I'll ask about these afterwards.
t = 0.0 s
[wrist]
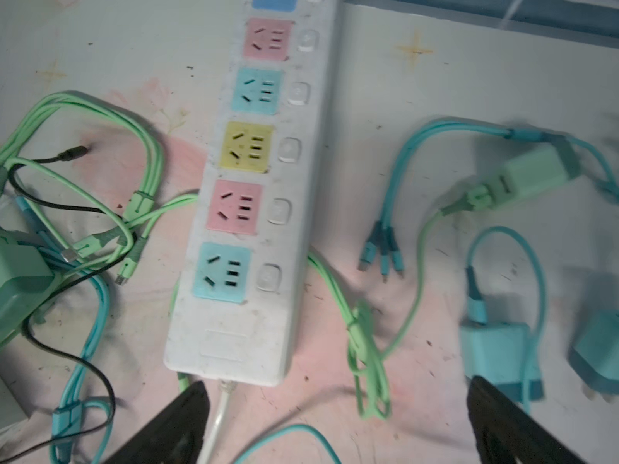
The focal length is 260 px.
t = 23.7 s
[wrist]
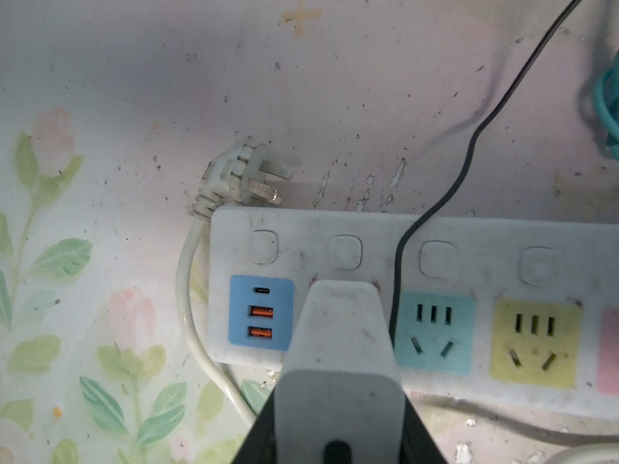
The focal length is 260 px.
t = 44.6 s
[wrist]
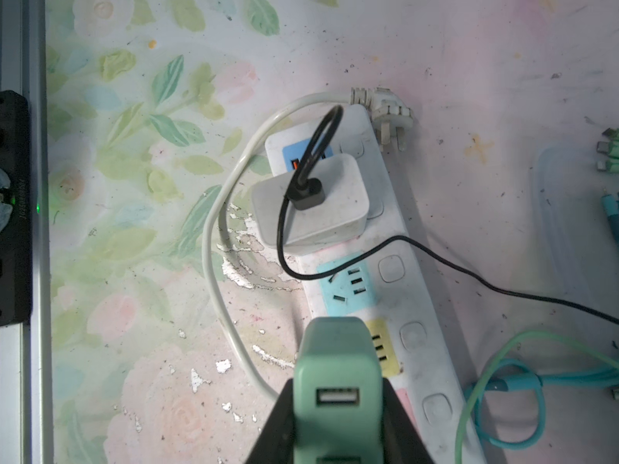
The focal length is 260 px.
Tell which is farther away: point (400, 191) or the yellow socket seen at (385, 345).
point (400, 191)
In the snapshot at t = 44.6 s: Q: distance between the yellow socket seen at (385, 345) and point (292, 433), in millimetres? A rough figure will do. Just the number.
107
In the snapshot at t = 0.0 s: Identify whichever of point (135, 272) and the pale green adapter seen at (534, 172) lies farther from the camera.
point (135, 272)
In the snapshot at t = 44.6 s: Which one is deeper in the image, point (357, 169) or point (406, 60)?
point (406, 60)
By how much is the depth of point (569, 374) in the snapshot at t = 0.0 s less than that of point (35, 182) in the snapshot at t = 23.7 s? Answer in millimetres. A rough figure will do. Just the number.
45
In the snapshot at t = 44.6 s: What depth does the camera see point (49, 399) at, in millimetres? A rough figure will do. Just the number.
229
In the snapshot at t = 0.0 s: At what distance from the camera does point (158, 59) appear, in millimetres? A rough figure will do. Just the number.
258
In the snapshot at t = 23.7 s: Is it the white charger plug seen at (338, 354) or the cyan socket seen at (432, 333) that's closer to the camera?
white charger plug
